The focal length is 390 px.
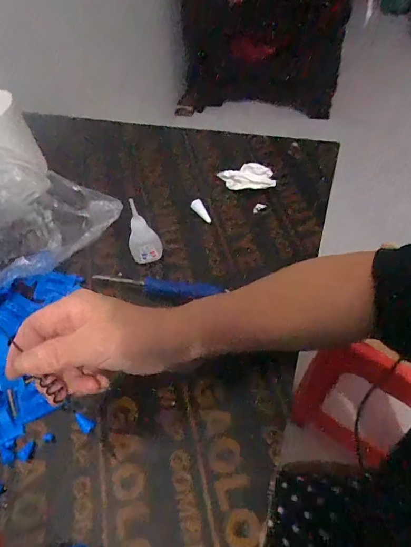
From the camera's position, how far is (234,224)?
48.7cm

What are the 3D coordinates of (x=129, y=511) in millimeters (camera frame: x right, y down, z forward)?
(-60, 188, 308)

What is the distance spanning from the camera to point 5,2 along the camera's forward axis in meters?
0.620

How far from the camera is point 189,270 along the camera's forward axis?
1.514 ft

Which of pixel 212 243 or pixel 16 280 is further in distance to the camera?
pixel 212 243

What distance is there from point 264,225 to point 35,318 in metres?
0.287

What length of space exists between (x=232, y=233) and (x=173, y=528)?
0.312 metres

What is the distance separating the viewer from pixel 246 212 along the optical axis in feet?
1.612

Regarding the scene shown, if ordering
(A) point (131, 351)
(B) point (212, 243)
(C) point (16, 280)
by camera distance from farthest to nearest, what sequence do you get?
(B) point (212, 243), (C) point (16, 280), (A) point (131, 351)

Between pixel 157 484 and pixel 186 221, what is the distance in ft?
0.964

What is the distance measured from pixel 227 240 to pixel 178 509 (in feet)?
0.949

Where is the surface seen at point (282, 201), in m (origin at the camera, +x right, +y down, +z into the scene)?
(0.098, -0.092, 0.494)

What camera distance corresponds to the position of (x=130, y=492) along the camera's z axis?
0.316m

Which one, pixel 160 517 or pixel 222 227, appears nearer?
pixel 160 517

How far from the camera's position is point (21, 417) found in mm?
357

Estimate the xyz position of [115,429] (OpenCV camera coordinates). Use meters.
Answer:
(-0.080, 0.139, 0.347)

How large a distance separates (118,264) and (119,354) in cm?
19.4

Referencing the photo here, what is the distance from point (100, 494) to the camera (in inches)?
12.46

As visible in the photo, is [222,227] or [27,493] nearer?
[27,493]

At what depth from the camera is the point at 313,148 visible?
55.8cm

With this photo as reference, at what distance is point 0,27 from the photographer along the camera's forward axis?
0.664 m

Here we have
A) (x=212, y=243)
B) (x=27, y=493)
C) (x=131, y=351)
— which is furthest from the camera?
(x=212, y=243)

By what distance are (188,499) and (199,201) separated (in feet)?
1.081
